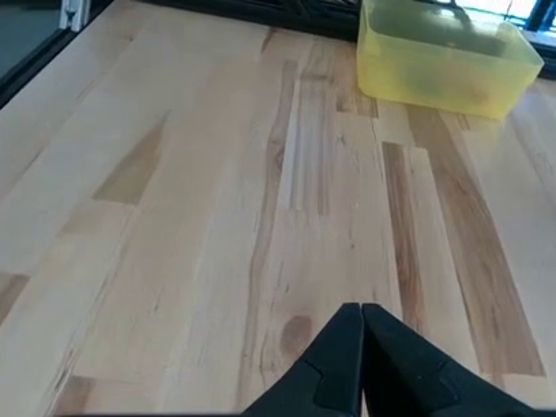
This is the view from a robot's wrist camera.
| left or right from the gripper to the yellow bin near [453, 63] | right |
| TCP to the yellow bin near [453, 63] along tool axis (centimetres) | 37.4 |
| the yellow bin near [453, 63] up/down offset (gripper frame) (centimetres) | up by 7.3 |
